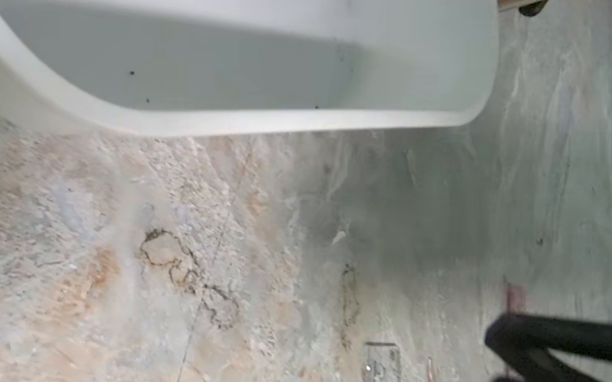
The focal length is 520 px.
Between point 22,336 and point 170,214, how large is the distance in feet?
0.226

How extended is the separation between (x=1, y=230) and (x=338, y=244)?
169 mm

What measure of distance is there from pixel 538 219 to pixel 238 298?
0.326m

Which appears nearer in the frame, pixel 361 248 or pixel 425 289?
pixel 361 248

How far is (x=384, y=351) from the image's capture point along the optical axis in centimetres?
30.3

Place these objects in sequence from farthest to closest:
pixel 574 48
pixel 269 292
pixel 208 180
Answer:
pixel 574 48 > pixel 269 292 > pixel 208 180

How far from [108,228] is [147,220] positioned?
0.017 meters

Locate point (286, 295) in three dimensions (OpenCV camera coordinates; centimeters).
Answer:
(-1.1, 4.5, 24.6)

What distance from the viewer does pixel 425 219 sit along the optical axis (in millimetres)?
343

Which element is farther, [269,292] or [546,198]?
[546,198]

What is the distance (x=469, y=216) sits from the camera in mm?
387

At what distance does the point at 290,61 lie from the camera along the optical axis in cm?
25.3

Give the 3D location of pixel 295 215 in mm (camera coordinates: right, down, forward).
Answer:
(-7, 11, 253)

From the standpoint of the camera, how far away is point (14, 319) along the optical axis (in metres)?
0.149

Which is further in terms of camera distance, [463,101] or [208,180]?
[463,101]

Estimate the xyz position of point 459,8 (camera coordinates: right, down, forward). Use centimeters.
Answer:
(6.7, -8.0, 27.0)

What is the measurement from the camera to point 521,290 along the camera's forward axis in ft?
1.449

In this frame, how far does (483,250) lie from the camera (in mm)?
399

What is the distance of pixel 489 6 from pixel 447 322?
18.0 centimetres

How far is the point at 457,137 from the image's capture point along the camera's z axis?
15.01 inches

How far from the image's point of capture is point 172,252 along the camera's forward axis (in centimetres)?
19.8

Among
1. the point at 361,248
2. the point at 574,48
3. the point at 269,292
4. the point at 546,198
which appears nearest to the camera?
the point at 269,292

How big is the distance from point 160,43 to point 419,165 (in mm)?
191
